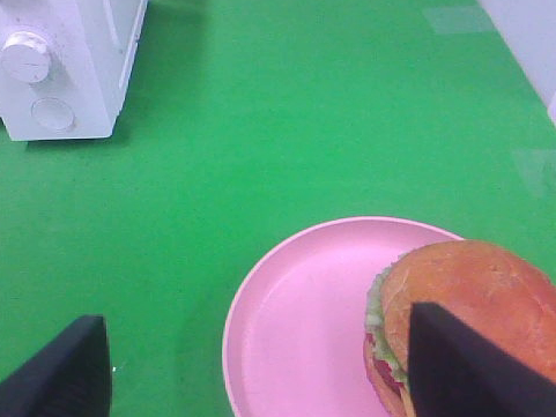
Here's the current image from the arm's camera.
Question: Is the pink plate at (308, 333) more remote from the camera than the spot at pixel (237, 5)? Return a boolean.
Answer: false

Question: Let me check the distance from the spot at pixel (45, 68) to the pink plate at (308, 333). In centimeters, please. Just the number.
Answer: 28.3

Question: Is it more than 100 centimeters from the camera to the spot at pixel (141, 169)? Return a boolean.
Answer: false

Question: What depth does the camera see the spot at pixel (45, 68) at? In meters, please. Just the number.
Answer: 0.441

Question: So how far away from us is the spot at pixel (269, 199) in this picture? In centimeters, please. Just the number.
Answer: 48.9

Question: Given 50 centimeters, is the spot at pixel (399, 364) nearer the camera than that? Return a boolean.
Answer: true

